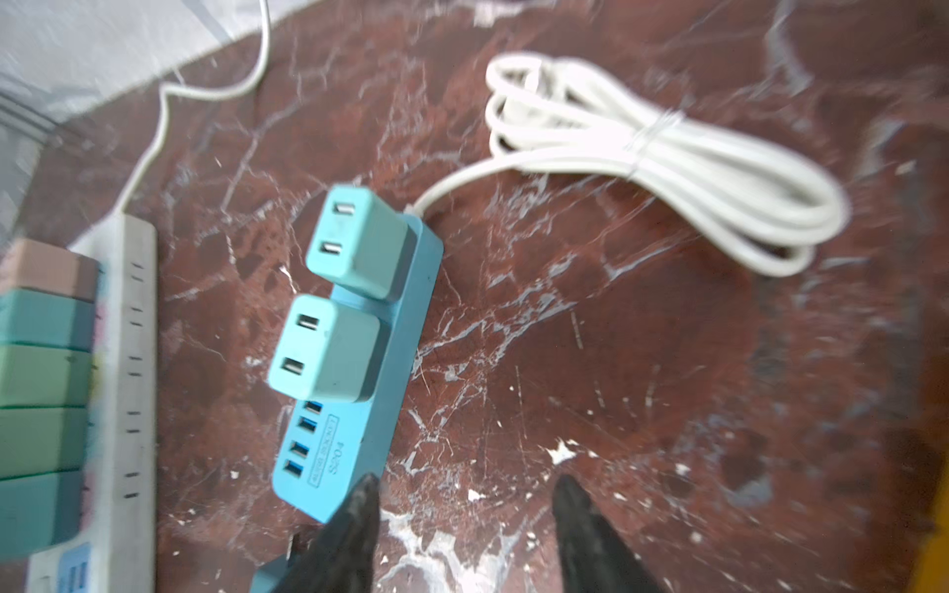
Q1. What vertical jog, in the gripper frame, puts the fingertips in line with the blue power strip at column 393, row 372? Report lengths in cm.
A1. Down 3.1 cm

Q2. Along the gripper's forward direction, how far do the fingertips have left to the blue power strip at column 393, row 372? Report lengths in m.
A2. 0.088 m

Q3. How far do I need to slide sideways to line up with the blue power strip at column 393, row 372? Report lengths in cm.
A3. Left 4.1 cm

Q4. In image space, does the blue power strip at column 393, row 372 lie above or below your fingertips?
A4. Above

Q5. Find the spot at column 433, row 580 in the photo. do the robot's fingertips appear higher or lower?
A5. Higher

